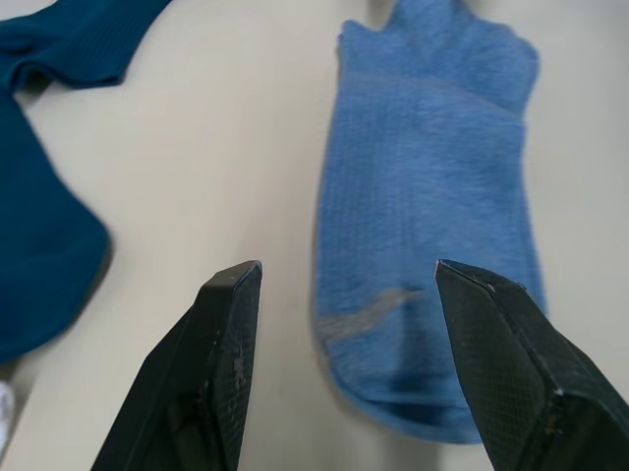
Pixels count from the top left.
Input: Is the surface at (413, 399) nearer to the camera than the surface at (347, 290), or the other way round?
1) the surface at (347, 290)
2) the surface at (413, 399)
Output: 2
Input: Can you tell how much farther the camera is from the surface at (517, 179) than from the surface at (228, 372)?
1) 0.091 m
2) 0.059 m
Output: 1
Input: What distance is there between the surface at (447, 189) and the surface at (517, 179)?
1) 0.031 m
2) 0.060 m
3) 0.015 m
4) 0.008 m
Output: 1
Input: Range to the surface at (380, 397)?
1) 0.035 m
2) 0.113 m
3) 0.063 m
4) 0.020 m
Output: 2
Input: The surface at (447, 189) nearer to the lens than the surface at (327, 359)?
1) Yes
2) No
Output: 2
